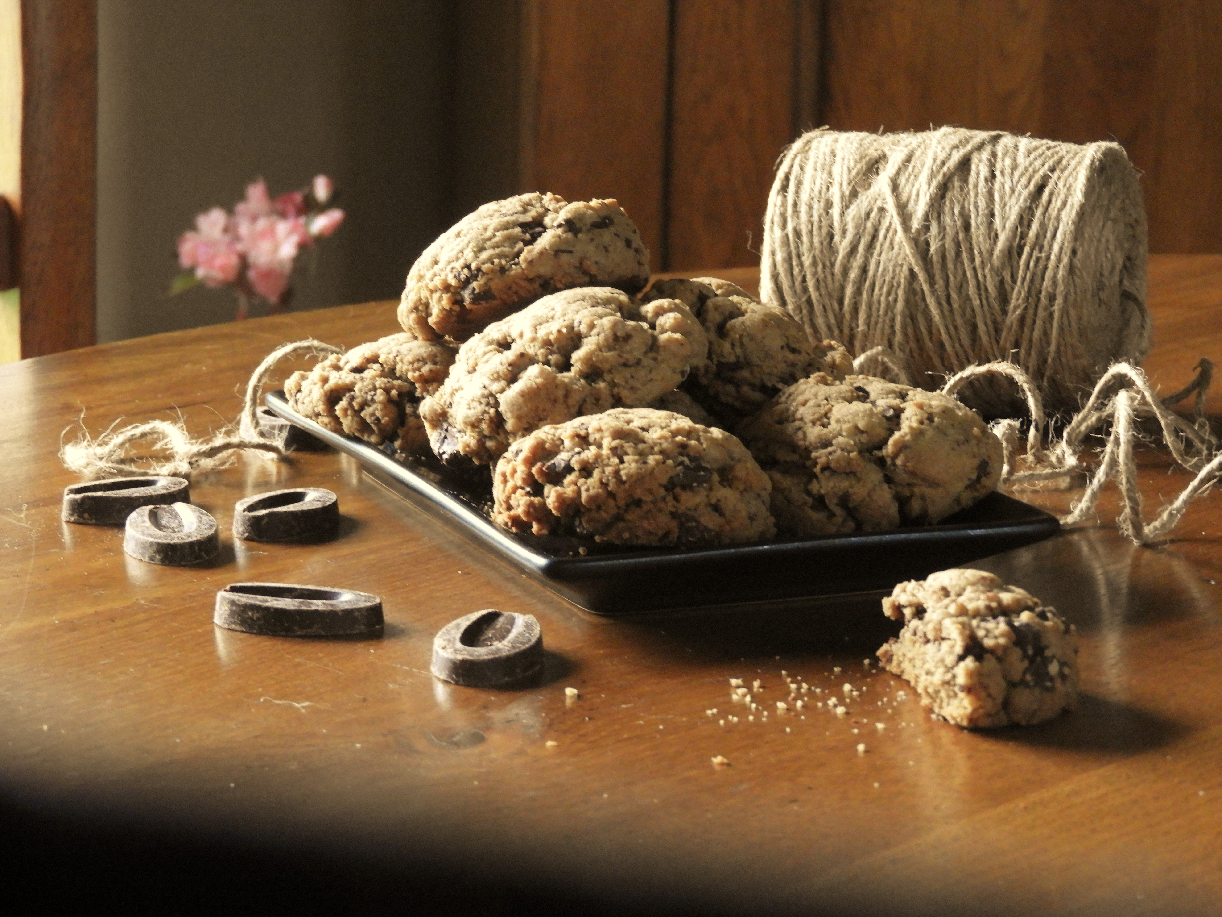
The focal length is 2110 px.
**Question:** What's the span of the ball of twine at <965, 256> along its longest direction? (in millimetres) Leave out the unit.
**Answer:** 117

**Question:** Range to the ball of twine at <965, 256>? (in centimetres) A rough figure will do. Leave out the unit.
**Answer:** 63

